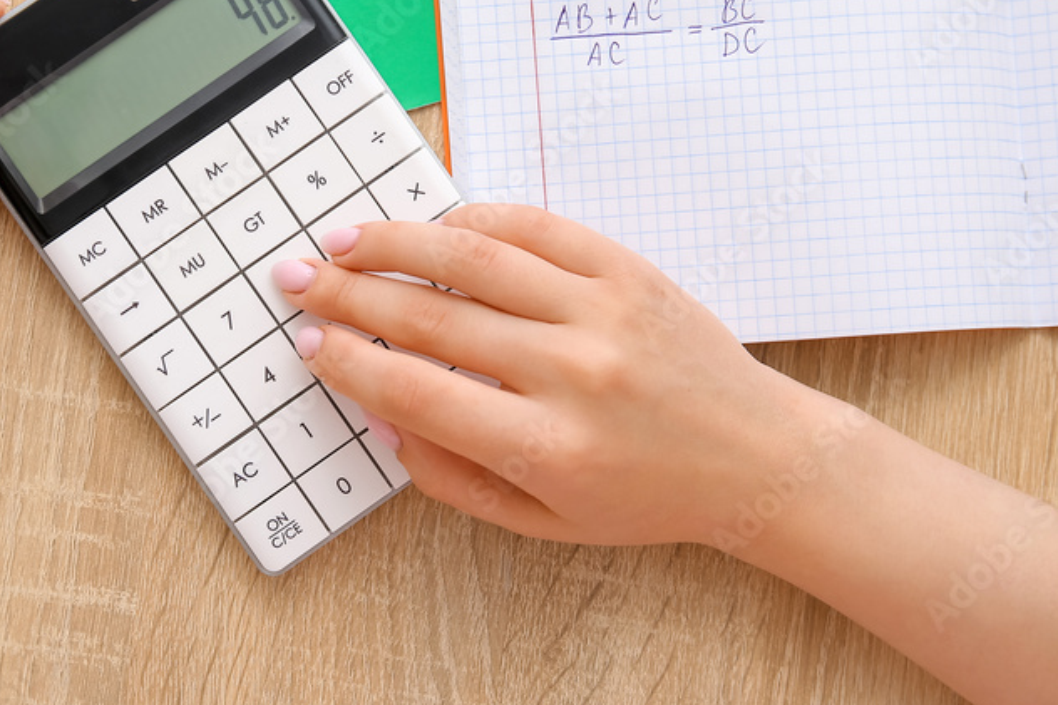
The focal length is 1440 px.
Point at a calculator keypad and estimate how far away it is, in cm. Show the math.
Position in the image: (233, 307)
Opposite edges: (253, 553), (288, 81)
Size in pixels = √((288 - 253)² + (553 - 81)²) = 473 px
Real size ≈ 12.8 cm
Distance from the camera = focal length × real size / size in pixels = 1440 × 12.8 / 473 = 39.0 cm
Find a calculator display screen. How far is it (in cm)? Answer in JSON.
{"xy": [144, 72], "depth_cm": 39.1}
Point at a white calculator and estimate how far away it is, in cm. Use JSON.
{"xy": [205, 195], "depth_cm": 39.0}
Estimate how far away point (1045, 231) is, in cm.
40.7
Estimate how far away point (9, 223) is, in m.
0.400
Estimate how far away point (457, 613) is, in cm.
39.6
